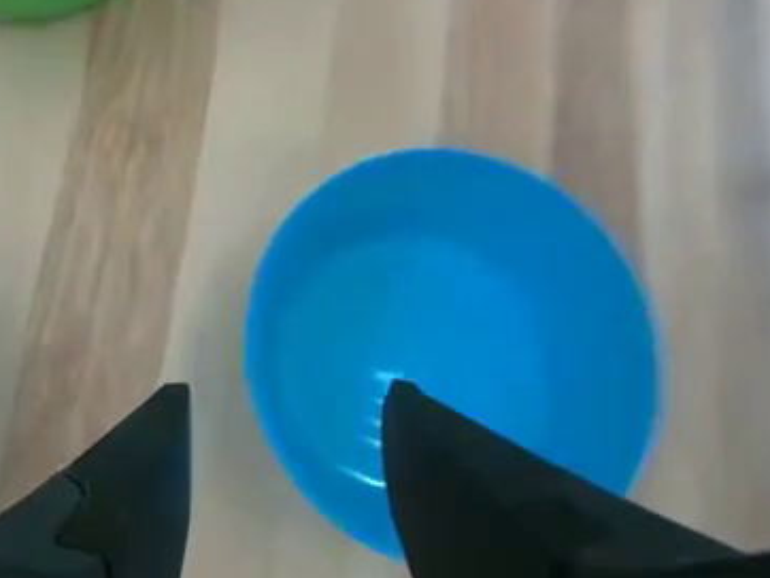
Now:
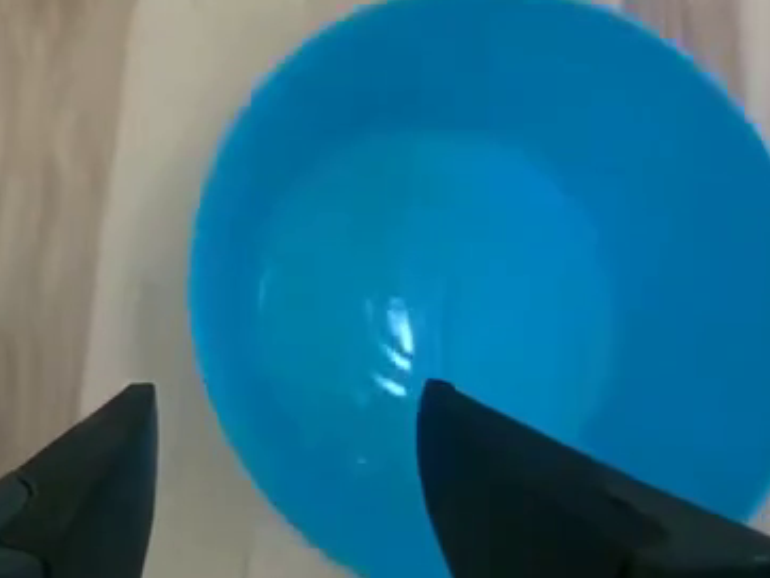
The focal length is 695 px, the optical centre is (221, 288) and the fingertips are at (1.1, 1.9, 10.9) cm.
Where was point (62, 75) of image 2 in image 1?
[147, 193]
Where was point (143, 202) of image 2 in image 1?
[204, 282]
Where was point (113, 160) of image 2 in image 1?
[183, 253]
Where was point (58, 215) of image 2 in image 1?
[141, 290]
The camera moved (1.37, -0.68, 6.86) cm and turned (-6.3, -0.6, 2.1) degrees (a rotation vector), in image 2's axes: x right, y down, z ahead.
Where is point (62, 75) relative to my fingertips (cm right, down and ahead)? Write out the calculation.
Match in image 1: (147, 193)
Lens distortion: small
Corrected for the turn = (147, 193) rotated by (6.3, 0.6, -2.1) degrees = (148, 117)
Parallax in x = 148 - 62 = 86 px
Pixels from centre = 148 - 221 = -73 px
Depth = (focal length × move right - pixels from centre × move ahead) / parallax = (695 × 1.37 - (-73) × 6.86) / 86 = (952.15 - (-500.78)) / 86 = 1452.93 / 86 = 16.9 cm
Right of the camera = (x - centre x) × depth / focal length = (62 - 221) × 16.9 / 695 = -3.9 cm
Down from the camera = (y - centre y) × depth / focal length = (75 - 288) × 16.9 / 695 = -5.2 cm
Offset = (right, down, depth) - fingertips = (-3.9, -5.2, 16.9) - (1.1, 1.9, 10.9) = (-5.0, -7.1, 6.0) cm
Between the fingers? no
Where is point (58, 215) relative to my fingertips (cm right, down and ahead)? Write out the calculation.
Match in image 1: (141, 290)
Lens distortion: small
Corrected for the turn = (141, 290) rotated by (6.3, 0.6, -2.1) degrees = (147, 216)
Parallax in x = 147 - 58 = 89 px
Pixels from centre = 147 - 221 = -74 px
Depth = (focal length × move right - pixels from centre × move ahead) / parallax = (695 × 1.37 - (-74) × 6.86) / 89 = (952.15 - (-507.64)) / 89 = 1459.79 / 89 = 16.4 cm
Right of the camera = (x - centre x) × depth / focal length = (58 - 221) × 16.4 / 695 = -3.8 cm
Down from the camera = (y - centre y) × depth / focal length = (215 - 288) × 16.4 / 695 = -1.7 cm
Offset = (right, down, depth) - fingertips = (-3.8, -1.7, 16.4) - (1.1, 1.9, 10.9) = (-4.9, -3.6, 5.5) cm
Between the fingers? no
